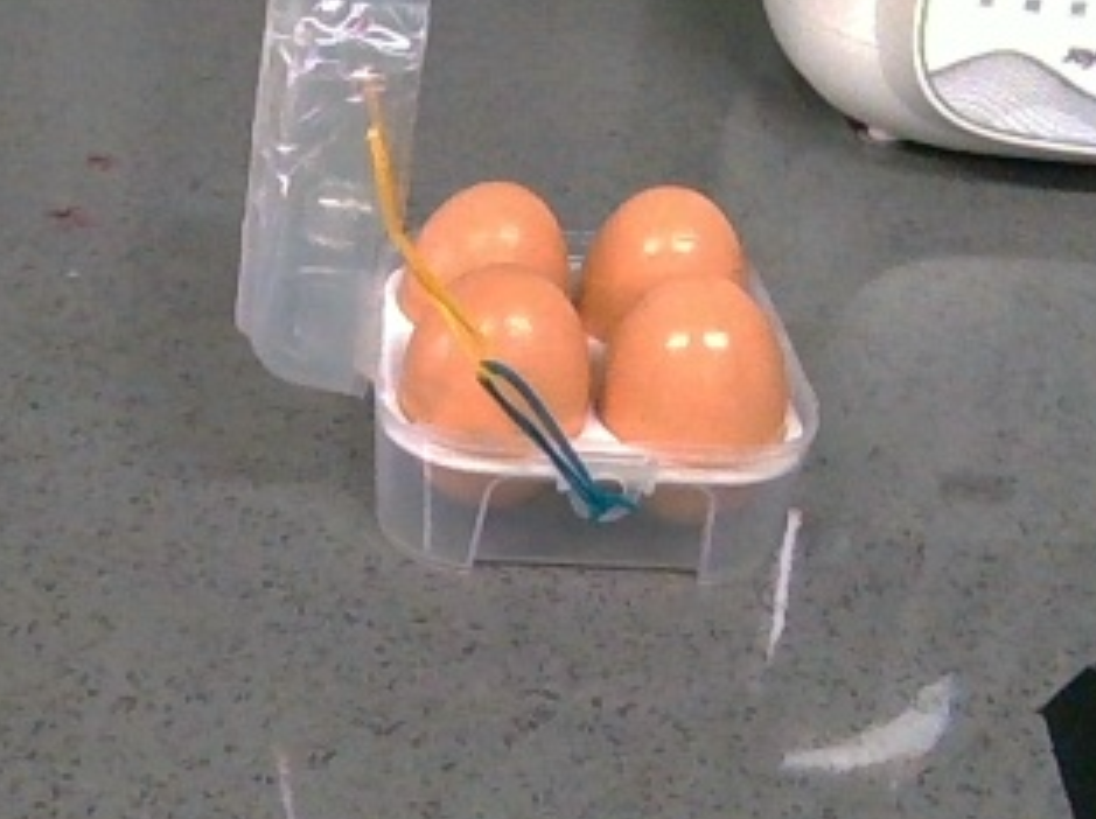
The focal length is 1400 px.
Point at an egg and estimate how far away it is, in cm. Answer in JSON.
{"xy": [670, 229], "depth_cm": 34.2}
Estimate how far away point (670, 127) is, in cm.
56.2
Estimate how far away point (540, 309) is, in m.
0.309
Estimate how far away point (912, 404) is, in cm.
39.4
